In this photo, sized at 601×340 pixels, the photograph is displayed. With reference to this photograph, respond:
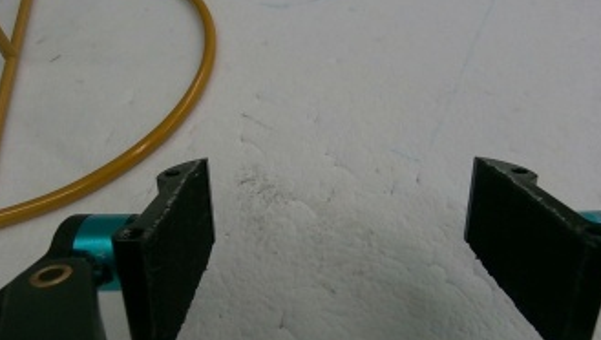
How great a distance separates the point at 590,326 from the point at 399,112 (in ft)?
0.329

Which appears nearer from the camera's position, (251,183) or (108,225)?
(108,225)

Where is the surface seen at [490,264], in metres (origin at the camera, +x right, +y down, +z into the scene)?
(0.047, 0.023, 0.098)

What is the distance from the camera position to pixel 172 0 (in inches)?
7.59

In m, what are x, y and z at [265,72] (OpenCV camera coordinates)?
(-0.014, -0.041, 0.166)

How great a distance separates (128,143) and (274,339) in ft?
0.283

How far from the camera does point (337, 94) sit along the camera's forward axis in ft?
0.524

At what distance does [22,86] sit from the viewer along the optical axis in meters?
0.157

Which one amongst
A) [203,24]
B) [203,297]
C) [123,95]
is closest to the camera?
[203,297]

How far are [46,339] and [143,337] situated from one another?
0.068ft

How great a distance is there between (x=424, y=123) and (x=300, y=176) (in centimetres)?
5.4

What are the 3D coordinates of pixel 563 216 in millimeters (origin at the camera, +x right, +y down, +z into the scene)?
(47, 8, 70)

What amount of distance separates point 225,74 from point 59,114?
65 mm

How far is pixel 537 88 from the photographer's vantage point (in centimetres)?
16.6

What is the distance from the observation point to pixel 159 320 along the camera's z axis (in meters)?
0.069

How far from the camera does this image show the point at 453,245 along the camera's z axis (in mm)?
123

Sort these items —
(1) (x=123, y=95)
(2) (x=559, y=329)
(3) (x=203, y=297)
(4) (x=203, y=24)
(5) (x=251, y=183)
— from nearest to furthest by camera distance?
(2) (x=559, y=329), (3) (x=203, y=297), (5) (x=251, y=183), (1) (x=123, y=95), (4) (x=203, y=24)

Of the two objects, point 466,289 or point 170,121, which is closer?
point 466,289

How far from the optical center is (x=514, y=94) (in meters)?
0.163

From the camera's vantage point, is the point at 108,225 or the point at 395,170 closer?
the point at 108,225

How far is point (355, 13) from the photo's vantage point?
0.192 metres

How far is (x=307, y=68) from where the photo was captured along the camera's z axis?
0.168m

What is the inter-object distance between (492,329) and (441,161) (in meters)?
0.057
